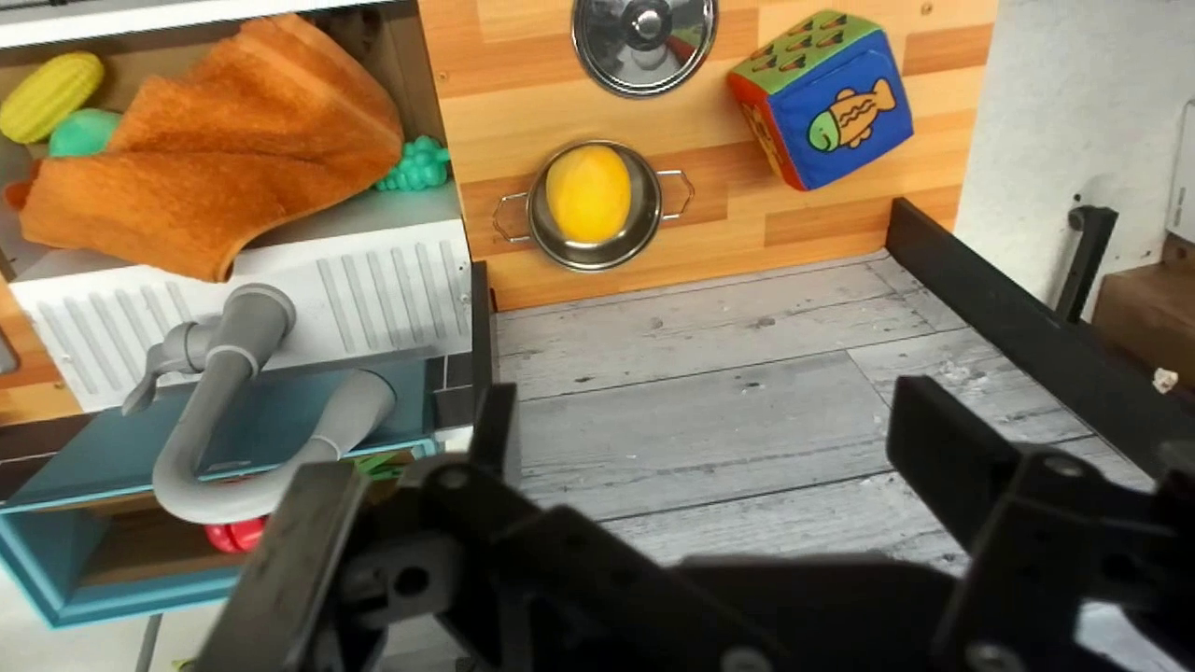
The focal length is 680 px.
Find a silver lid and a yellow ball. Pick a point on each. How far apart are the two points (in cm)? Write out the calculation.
Silver lid: at (640, 38), depth ≈ 46.1 cm
Yellow ball: at (586, 174), depth ≈ 45.6 cm
Difference in the image plane ≈ 9.9 cm
Depth difference = 46.1 - 45.6 = 0.5 cm
Total distance = √(difference in the image plane² + depth difference²) = √(9.9² + 0.5²) = 9.9 cm
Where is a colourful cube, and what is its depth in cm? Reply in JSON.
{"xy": [815, 85], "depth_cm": 40.6}
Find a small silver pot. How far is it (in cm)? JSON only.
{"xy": [586, 258], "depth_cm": 50.9}
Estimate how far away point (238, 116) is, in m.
0.446
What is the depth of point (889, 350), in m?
0.451
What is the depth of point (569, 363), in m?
0.482
